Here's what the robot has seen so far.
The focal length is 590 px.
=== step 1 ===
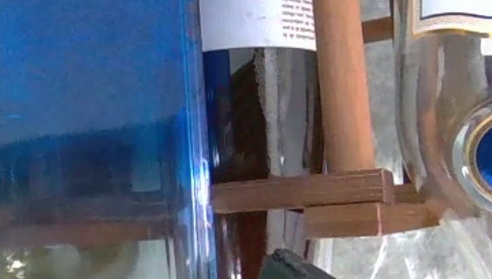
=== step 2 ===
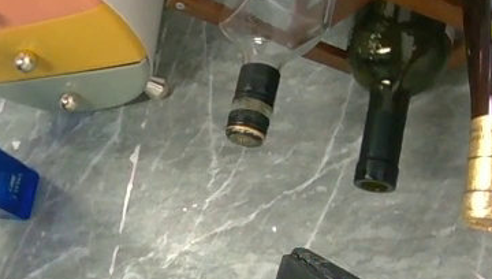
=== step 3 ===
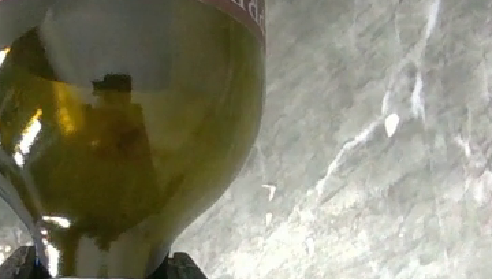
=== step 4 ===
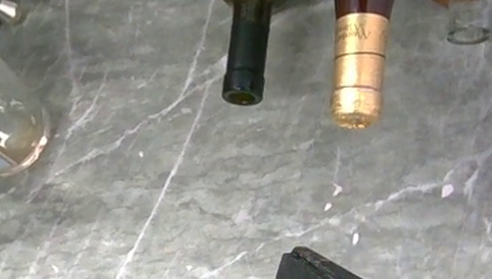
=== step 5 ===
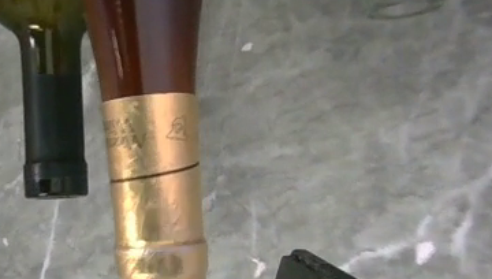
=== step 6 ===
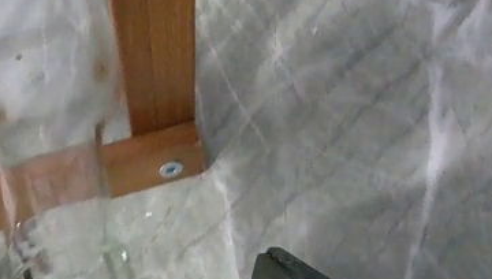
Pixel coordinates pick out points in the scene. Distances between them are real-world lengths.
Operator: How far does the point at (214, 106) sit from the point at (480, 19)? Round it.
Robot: 8cm
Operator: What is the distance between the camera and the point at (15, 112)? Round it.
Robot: 15cm
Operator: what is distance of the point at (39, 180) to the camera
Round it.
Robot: 15cm
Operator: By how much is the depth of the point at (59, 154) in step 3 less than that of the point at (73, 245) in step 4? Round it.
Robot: 38cm
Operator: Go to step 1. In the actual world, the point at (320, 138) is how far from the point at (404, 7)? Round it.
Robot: 5cm
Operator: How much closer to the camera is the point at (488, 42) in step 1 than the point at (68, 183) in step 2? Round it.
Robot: 47cm
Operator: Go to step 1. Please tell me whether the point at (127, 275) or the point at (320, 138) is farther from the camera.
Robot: The point at (320, 138)
